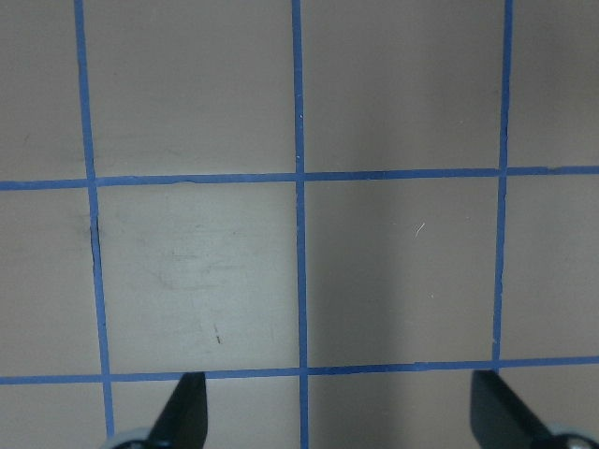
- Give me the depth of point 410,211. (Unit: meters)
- ~0.52 meters
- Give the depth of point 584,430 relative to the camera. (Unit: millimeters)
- ~555 millimeters
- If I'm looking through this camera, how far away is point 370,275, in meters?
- ~0.52 meters
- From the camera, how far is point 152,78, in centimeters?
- ~49 centimeters
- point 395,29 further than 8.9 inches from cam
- yep
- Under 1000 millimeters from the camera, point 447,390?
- yep
